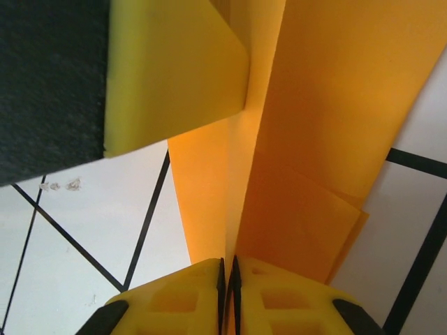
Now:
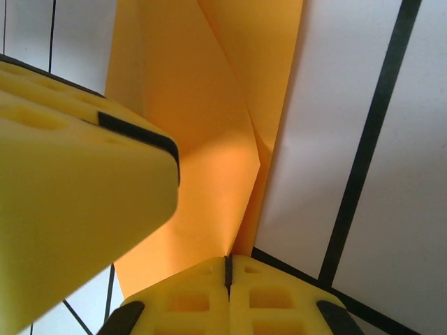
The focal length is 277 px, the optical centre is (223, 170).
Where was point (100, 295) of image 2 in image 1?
[132, 228]
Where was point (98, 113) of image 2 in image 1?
moved
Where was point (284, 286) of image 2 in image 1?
on the gripper
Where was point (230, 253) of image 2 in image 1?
on the gripper
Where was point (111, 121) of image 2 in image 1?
moved
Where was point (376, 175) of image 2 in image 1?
out of view
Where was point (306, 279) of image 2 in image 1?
on the gripper
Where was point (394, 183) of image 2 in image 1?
out of view
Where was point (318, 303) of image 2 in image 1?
on the gripper
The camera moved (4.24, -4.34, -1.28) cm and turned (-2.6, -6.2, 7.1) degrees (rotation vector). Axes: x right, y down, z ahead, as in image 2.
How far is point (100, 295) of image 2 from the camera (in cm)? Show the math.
In image 1: (132, 228)
Lens distortion: small
Corrected for the turn = (132, 228) rotated by (2.6, 6.2, -7.1) degrees = (172, 222)
Parallax in y = 222 - 295 = -73 px
Pixels from centre = 222 - 170 = 52 px
Depth = (focal length * move down - pixels from centre * move ahead) / parallax = (277 * (-4.34) - 52 * (-1.28)) / (-73) = (-1202.18 - (-66.56)) / (-73) = -1135.62 / (-73) = 15.6 cm
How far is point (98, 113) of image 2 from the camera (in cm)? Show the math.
In image 1: it moved, so can't triangulate
Estimated depth ~ 6.8 cm
